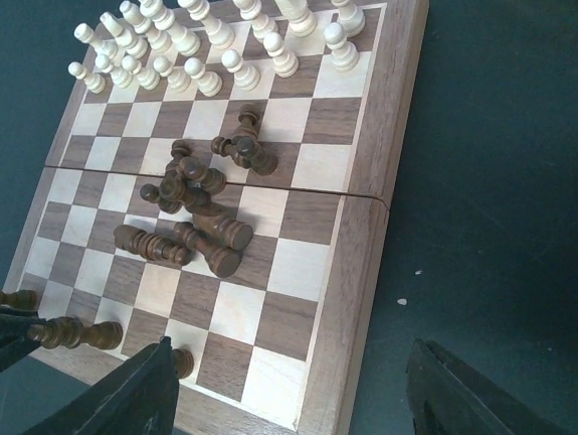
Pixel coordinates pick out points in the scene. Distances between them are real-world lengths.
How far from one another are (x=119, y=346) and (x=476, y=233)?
0.22 meters

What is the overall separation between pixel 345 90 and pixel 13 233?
1.104ft

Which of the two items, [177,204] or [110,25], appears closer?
[177,204]

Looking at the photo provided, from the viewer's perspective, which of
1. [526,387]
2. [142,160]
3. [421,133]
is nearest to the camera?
[526,387]

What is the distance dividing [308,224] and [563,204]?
125mm

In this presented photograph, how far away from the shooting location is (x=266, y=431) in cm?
19.4

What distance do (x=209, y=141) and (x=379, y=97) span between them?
0.368 feet

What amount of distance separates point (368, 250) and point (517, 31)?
15.2 centimetres

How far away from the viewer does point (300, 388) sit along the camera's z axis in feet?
0.63

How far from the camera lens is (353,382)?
0.19 metres

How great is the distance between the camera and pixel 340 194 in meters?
0.21

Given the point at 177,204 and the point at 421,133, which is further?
the point at 177,204

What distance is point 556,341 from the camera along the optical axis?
0.18 metres

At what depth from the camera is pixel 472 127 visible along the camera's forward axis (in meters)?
0.22

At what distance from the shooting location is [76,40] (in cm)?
41.2

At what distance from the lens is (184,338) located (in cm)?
22.8

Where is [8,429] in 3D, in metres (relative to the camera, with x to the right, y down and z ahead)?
(-0.221, 0.167, 0.298)

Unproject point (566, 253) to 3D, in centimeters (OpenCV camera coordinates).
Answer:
(13.0, 1.7, 18.6)

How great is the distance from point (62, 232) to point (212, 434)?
19.4cm

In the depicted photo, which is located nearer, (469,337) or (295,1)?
(469,337)

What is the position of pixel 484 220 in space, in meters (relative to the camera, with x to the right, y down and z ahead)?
(0.100, 0.001, 0.204)

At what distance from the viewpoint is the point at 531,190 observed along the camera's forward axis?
0.653 feet

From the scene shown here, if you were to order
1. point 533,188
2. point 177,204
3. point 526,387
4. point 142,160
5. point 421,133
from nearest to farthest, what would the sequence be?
point 526,387
point 533,188
point 421,133
point 177,204
point 142,160
